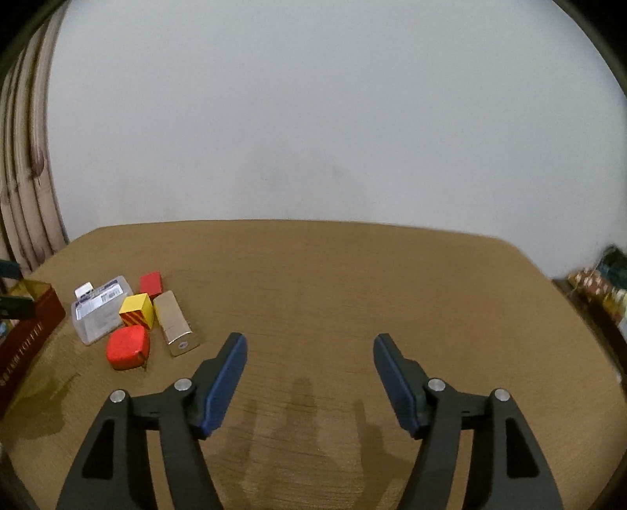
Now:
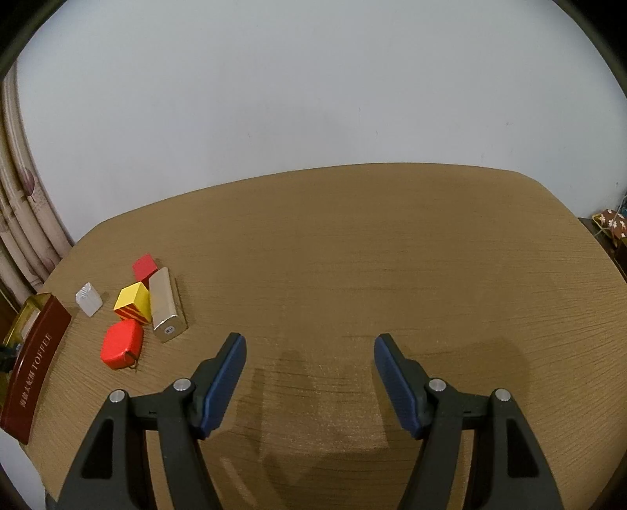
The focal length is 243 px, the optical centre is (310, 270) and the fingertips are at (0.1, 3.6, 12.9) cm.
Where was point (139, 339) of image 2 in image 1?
[146, 346]
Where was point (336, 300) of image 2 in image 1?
[329, 337]
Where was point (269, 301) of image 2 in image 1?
[271, 332]
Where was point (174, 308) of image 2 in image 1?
[187, 325]
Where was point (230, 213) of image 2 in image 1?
[237, 249]
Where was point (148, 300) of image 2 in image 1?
[153, 312]
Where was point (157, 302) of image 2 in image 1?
[168, 316]
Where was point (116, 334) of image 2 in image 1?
[123, 337]
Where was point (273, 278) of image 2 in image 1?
[276, 314]
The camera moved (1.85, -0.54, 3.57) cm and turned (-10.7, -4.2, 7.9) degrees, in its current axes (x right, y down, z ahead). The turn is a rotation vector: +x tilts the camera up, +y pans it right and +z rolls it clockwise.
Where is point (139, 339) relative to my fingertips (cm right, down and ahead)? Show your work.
Match in image 1: (146, 346)
Lens distortion: too large to triangulate
Depth by eye ~ 16.4 cm
Right of the camera ~ -14.7 cm
Down from the camera ~ 5.9 cm
From the fingertips = (right, down, depth) - fingertips = (-14.7, 5.9, 16.4) - (0.1, 3.6, 12.9) = (-14.8, 2.3, 3.5) cm
Between the fingers? no
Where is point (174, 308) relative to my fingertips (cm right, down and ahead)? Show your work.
Match in image 1: (187, 325)
Lens distortion: too large to triangulate
Depth by eye ~ 17.0 cm
Right of the camera ~ -10.9 cm
Down from the camera ~ 3.0 cm
From the fingertips = (right, down, depth) - fingertips = (-10.9, 3.0, 17.0) - (0.1, 3.6, 12.9) = (-11.0, -0.6, 4.1) cm
Between the fingers? no
